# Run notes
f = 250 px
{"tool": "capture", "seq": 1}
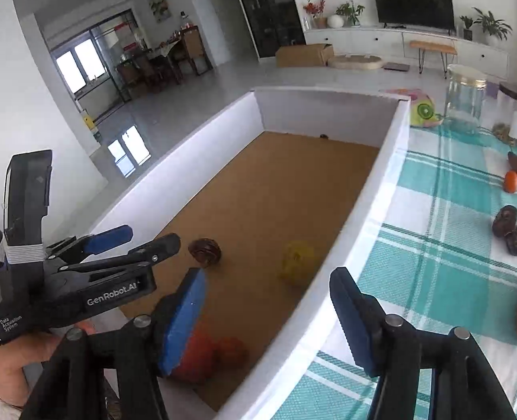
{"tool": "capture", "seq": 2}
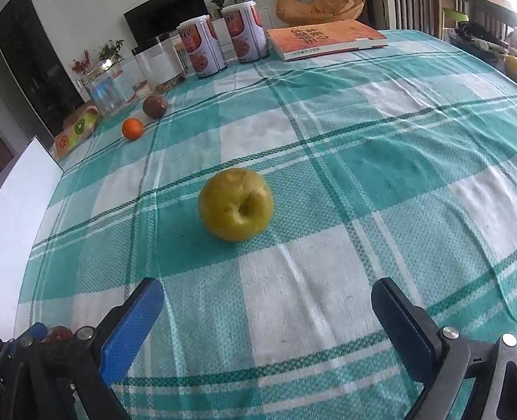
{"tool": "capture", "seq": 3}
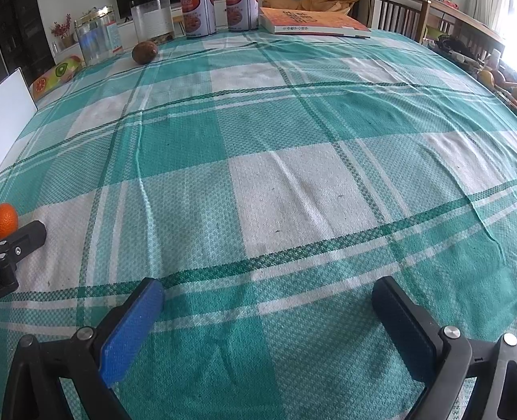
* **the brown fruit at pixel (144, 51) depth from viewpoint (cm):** 29
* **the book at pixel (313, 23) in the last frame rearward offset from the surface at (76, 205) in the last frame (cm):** 21
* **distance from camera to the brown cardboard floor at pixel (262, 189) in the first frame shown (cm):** 38
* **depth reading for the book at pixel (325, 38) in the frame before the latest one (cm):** 35
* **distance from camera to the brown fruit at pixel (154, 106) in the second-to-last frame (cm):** 33
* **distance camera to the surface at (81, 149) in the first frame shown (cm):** 152
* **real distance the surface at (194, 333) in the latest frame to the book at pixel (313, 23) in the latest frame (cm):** 50
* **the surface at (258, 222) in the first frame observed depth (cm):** 34
